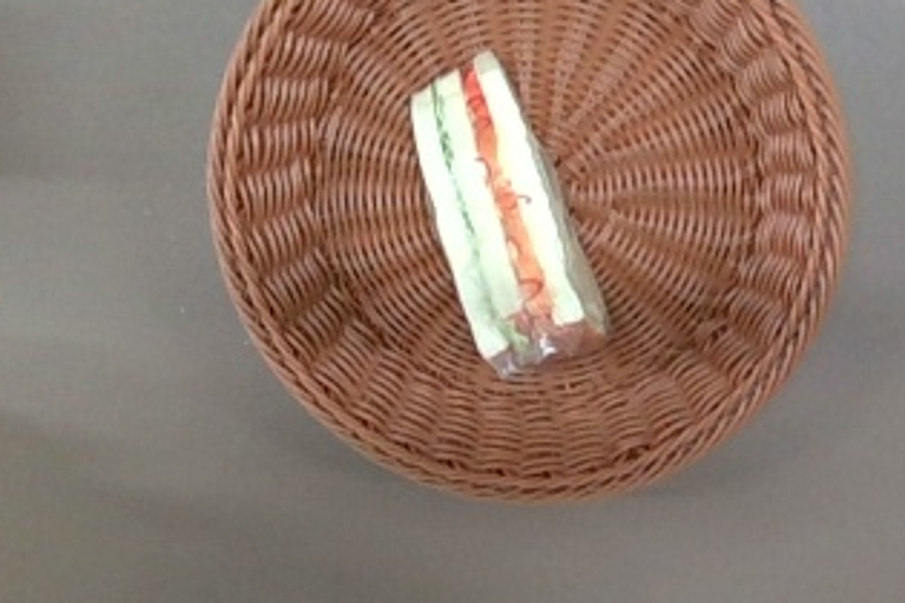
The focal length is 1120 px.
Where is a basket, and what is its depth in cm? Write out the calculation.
Location: (690, 193)
Edge pixels: (211, 180), (848, 180)
Size in the image = 848 − 211 = 637 px
True size ≈ 29.2 cm
Distance from the camera = focal length × true size / size in the image = 1120 × 29.2 / 637 = 51.3 cm
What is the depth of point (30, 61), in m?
0.55
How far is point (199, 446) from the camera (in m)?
0.60
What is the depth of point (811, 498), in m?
0.61
